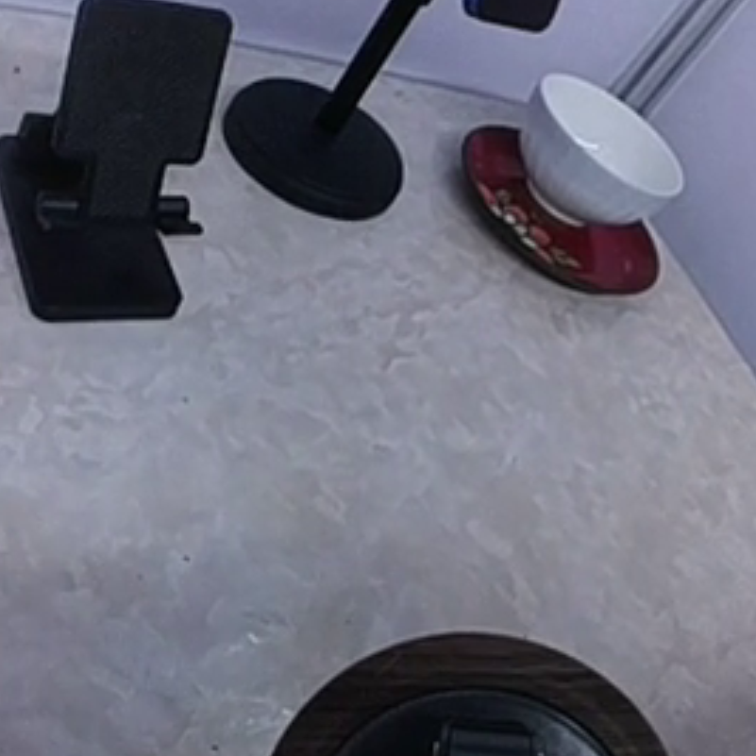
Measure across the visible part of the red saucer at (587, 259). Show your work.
True size ≈ 14.9 cm
Edges: (462, 153), (645, 287)
Size in pixels = √((645 - 462)² + (287 - 153)²) = 227 px
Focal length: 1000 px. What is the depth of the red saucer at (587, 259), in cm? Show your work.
Distance from the camera = focal length · true size / size in pixels = 1000 · 14.9 / 227 = 65.6 cm
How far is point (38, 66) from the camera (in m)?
0.48
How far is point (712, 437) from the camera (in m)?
0.62
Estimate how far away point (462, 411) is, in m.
0.50
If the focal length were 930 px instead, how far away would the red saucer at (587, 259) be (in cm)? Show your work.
Distance from the camera = focal length · true size / size in pixels = 930 · 14.9 / 227 = 61.0 cm
